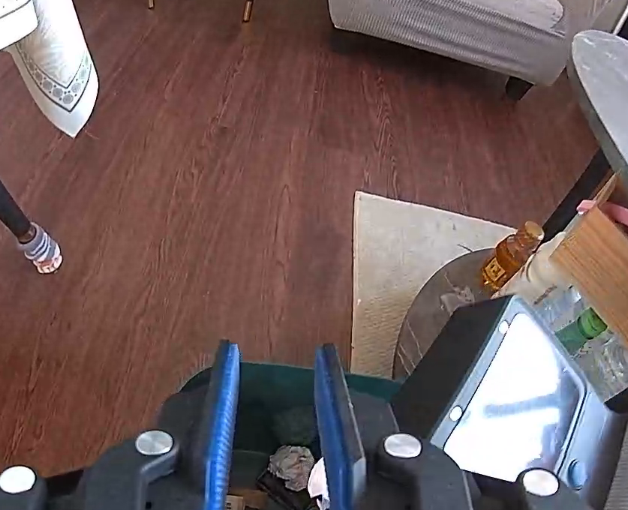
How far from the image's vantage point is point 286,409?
436 millimetres

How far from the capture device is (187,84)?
0.975m

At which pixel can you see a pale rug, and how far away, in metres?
(399, 245), 0.827 metres

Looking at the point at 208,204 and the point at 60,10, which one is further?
the point at 208,204

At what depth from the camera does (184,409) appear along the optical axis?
89 millimetres

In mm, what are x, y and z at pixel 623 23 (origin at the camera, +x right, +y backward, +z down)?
(1122, -1207, -795)

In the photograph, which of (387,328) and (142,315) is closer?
(142,315)

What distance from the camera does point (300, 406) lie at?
43.0 centimetres

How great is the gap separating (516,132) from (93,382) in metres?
1.167

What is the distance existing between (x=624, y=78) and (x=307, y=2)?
1.277 m

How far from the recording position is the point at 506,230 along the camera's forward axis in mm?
920

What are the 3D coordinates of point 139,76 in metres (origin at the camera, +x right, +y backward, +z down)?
(-0.400, -0.961, -0.415)

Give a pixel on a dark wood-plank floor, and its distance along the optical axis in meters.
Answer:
(204, 163), 0.843 meters

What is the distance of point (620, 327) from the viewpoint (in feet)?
1.173

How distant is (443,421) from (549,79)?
1.308 metres

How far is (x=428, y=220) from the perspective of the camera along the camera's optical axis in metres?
0.882

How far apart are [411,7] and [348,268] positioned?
2.229 feet

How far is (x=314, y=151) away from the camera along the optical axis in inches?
36.37

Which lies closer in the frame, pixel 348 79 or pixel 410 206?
pixel 410 206
